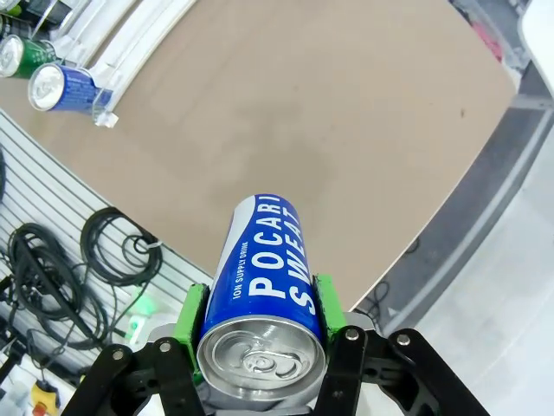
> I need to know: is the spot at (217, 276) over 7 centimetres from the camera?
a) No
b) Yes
b
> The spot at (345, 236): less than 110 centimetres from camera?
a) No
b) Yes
b
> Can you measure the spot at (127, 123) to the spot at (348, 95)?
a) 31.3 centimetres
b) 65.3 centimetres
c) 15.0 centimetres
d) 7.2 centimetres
a
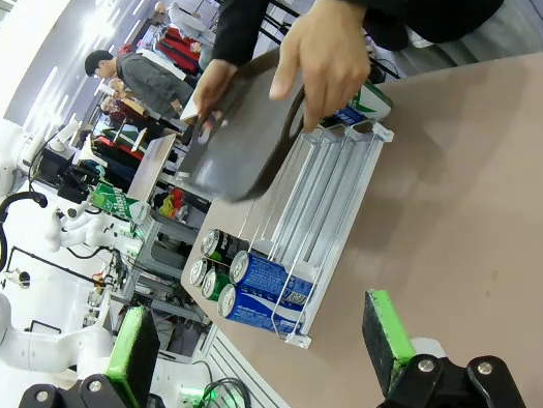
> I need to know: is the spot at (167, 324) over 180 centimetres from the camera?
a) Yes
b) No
a
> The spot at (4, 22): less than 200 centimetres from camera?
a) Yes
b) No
b
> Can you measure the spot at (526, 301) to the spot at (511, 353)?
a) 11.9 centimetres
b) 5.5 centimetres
b
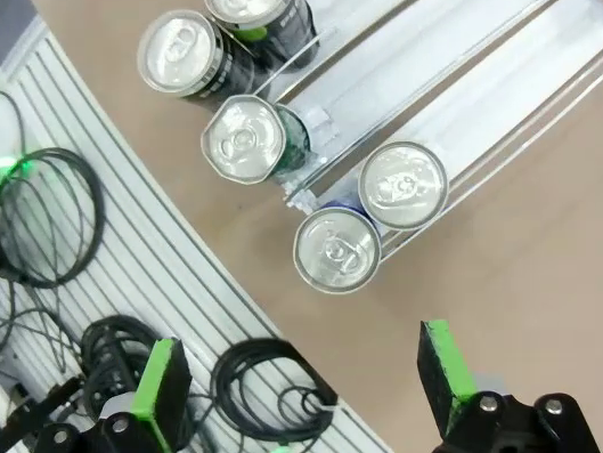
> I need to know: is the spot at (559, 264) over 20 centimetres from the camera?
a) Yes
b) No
a
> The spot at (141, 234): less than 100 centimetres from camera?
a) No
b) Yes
b
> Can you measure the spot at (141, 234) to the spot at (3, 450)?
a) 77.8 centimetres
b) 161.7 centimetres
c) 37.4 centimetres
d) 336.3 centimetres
c
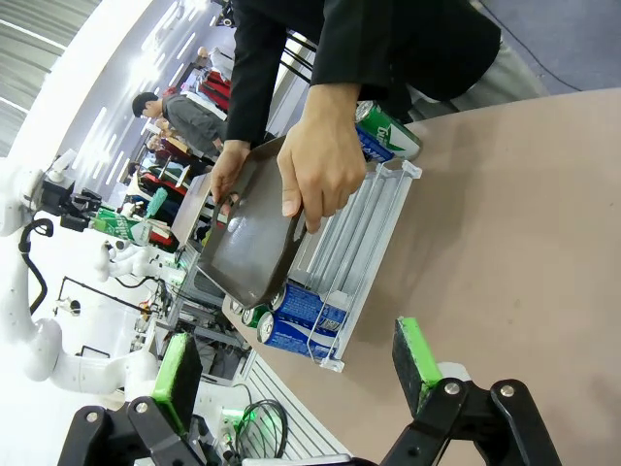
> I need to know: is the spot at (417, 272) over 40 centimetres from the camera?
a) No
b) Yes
b
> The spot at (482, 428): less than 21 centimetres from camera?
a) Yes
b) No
a
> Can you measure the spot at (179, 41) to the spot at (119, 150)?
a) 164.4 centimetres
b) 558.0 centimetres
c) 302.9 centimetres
a
